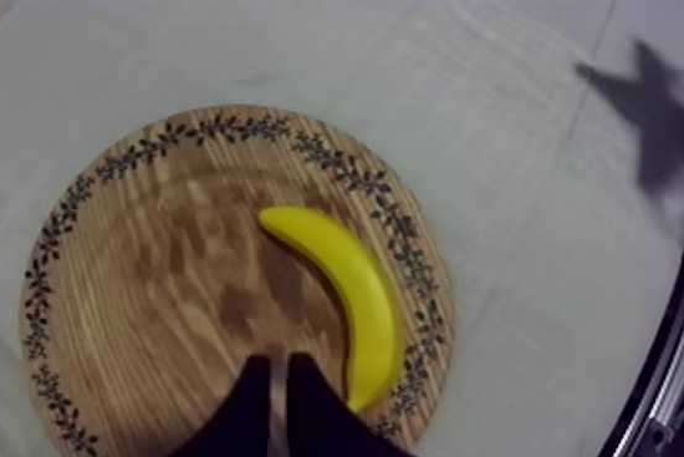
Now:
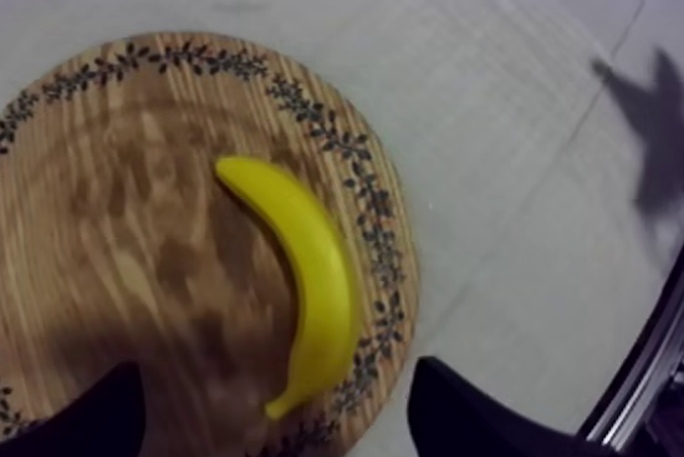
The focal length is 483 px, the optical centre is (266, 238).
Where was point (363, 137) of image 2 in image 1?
[381, 173]
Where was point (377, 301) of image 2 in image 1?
[417, 311]
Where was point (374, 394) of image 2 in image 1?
[428, 393]
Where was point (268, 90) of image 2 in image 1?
[293, 146]
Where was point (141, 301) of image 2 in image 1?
[209, 344]
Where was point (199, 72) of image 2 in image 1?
[232, 140]
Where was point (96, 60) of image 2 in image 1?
[140, 141]
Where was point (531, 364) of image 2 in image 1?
[566, 347]
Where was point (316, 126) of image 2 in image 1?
[339, 171]
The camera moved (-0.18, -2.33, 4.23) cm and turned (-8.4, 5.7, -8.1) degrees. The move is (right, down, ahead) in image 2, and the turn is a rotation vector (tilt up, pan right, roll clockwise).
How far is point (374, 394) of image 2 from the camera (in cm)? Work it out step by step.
In image 1: (428, 393)
Lens distortion: too large to triangulate
Estimated depth ≈ 27.6 cm
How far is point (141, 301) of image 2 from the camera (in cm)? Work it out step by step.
In image 1: (209, 344)
Lens distortion: small
Without the rotation = (209, 344) rotated by (8.4, -5.7, 8.1) degrees = (152, 261)
Parallax in y = 261 - 301 = -40 px
Pixels from centre = 261 - 238 = 23 px
Depth = (focal length × move down - pixels from centre × move ahead) / parallax = (483 × (-2.33) - 23 × 4.23) / (-40) = (-1125.39 - 97.29) / (-40) = -1222.68 / (-40) = 30.6 cm
